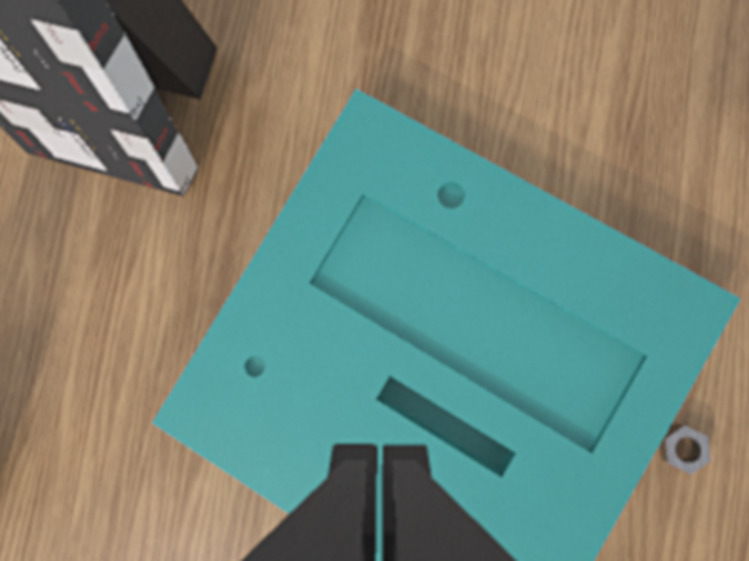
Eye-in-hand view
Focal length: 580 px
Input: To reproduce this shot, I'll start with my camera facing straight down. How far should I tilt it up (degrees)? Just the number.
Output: 8
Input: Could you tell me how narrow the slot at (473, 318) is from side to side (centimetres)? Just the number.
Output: 5
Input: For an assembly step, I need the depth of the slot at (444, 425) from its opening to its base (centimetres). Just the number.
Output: 2
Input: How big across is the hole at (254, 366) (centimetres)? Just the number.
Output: 1
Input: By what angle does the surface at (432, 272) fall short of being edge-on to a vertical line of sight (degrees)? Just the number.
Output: 90
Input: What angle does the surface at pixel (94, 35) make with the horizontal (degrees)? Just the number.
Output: 90
